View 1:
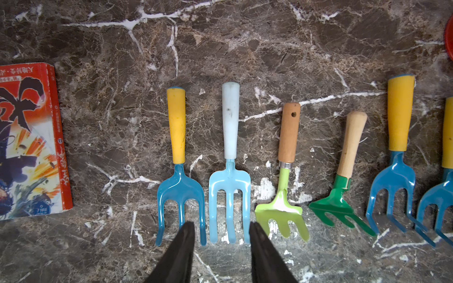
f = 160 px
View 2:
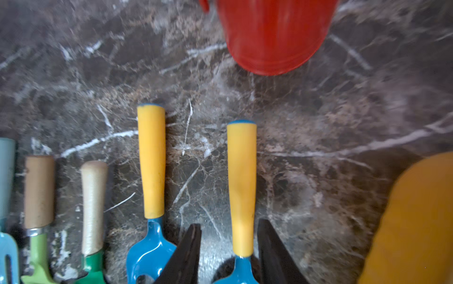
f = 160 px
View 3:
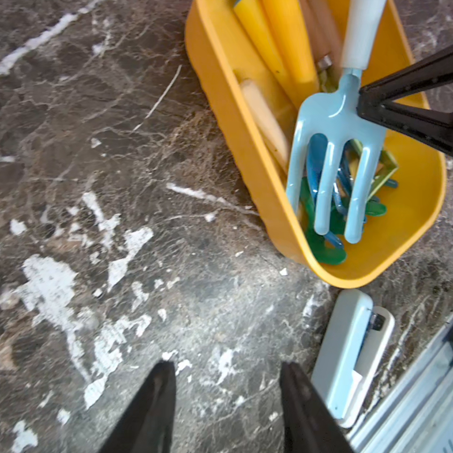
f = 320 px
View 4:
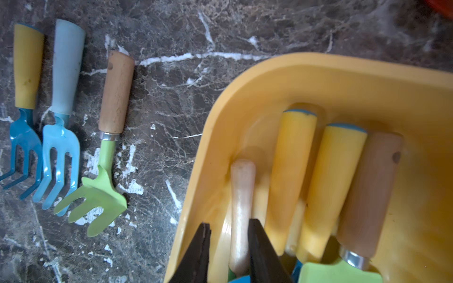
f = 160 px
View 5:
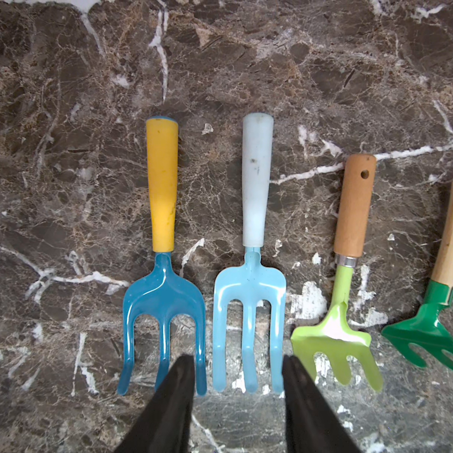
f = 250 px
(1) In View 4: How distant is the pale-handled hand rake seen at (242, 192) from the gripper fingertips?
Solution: 42 mm
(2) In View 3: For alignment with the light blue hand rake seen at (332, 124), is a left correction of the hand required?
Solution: no
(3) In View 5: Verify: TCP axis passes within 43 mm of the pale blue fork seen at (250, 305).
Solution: no
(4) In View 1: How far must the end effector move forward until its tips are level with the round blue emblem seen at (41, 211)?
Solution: 99 mm
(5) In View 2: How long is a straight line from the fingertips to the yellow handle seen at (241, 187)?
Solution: 38 mm
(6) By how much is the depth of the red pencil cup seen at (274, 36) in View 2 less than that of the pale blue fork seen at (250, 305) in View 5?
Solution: 121 mm
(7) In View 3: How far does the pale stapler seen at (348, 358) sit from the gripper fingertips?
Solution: 219 mm
